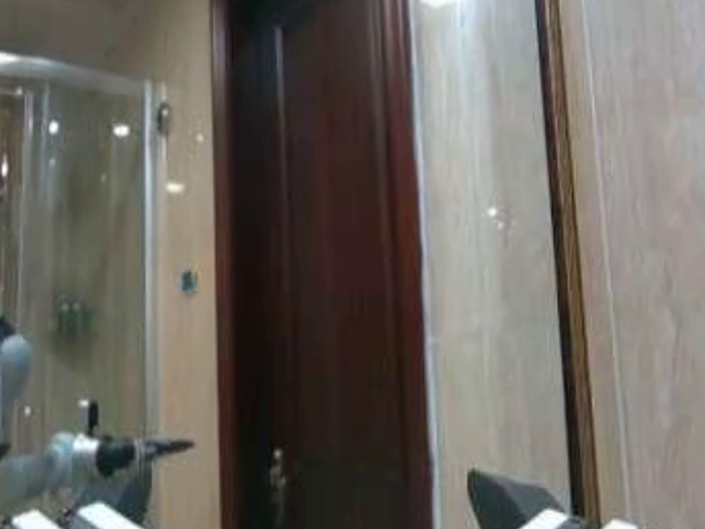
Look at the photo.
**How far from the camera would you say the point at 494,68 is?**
Measured from the camera, the point at 494,68 is 1.14 metres away.

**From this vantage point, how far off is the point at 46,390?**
The range from the camera to the point at 46,390 is 2.12 metres.

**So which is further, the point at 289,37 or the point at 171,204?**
Looking at the point at 289,37 and the point at 171,204, the one further back is the point at 171,204.

